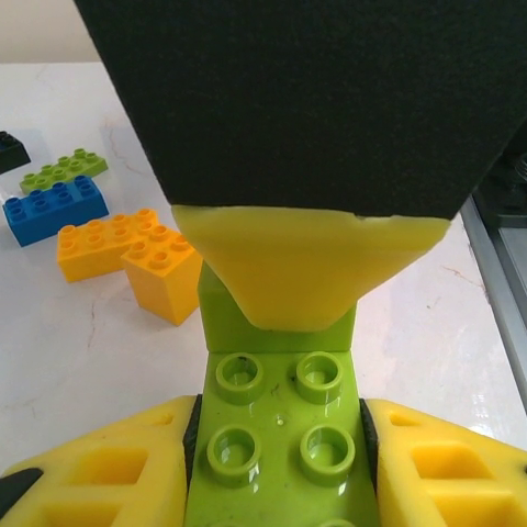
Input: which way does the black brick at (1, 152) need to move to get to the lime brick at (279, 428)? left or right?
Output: right
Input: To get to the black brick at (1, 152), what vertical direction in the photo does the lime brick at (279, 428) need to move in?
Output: up
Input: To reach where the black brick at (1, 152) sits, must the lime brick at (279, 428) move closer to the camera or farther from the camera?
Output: farther
